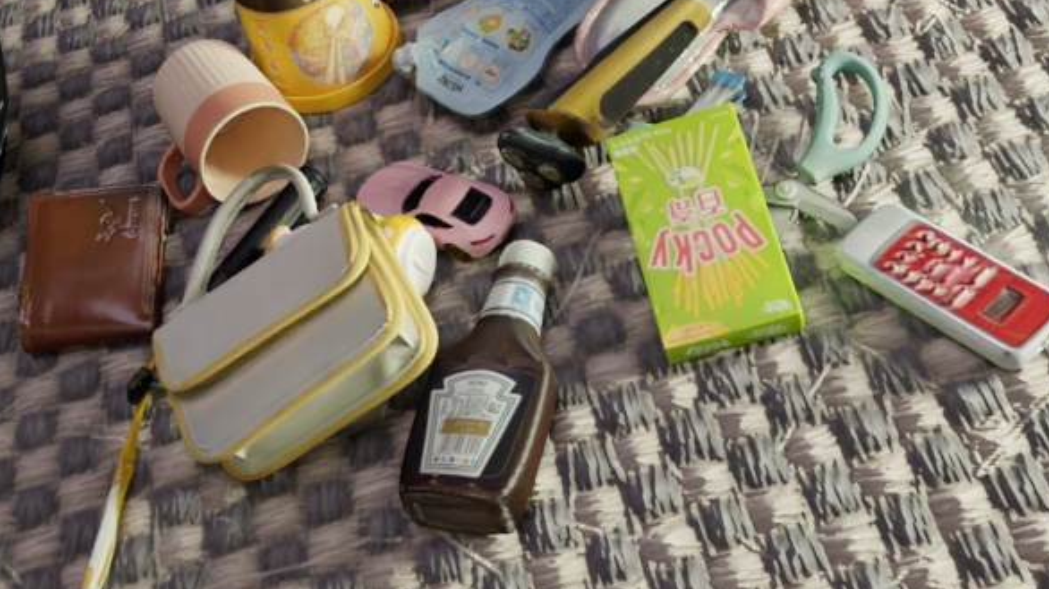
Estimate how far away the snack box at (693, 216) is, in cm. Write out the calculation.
Opposite edges: (673, 118), (741, 346)
Physical span parallel to the image plane ≈ 14.7 cm
Apparent span = √((741 - 673)² + (346 - 118)²) = 238 px
Focal length ≈ 1640 px
Distance from the camera = focal length × physical span / apparent span = 1640 × 14.7 / 238 = 101.3 cm
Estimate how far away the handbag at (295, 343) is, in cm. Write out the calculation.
Opposite edges: (365, 208), (229, 475)
Physical span parallel to the image plane ≈ 18.6 cm
Apparent span = √((365 - 229)² + (475 - 208)²) = 300 px
Distance from the camera = focal length × physical span / apparent span = 1640 × 18.6 / 300 = 101.7 cm
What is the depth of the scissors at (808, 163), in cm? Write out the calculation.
Opposite edges: (687, 112), (890, 112)
Physical span parallel to the image plane ≈ 13.2 cm
Apparent span = 890 - 687 = 203 px
Distance from the camera = focal length × physical span / apparent span = 1640 × 13.2 / 203 = 106.6 cm
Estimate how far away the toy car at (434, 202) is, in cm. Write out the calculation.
Opposite edges: (376, 171), (506, 242)
Physical span parallel to the image plane ≈ 10.0 cm
Apparent span = √((506 - 376)² + (242 - 171)²) = 148 px
Distance from the camera = focal length × physical span / apparent span = 1640 × 10.0 / 148 = 110.8 cm
